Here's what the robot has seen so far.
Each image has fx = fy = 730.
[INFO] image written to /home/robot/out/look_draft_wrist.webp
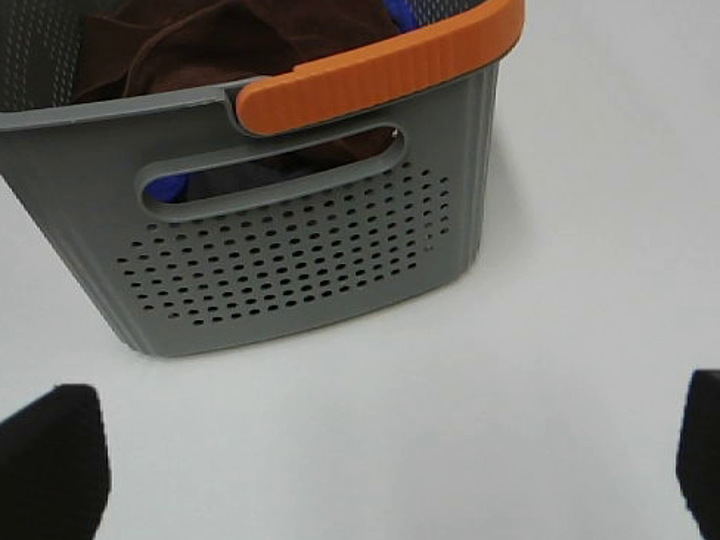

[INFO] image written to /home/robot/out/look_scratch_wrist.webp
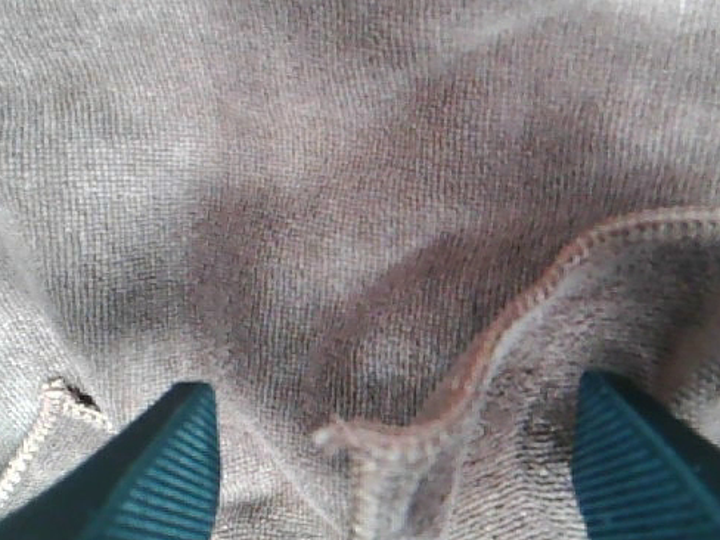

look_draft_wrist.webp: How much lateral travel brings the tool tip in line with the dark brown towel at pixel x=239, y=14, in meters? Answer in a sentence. I'd say 0.089 m left.
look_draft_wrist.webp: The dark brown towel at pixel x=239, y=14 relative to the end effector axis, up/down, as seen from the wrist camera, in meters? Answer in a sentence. Nudge it 0.041 m up.
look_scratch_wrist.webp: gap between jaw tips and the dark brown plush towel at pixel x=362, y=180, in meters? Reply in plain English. About 0.049 m from the dark brown plush towel at pixel x=362, y=180.
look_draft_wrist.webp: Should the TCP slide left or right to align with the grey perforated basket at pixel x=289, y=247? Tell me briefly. Left for the grey perforated basket at pixel x=289, y=247.
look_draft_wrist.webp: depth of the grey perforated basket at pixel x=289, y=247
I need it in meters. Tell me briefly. 0.371 m or so.
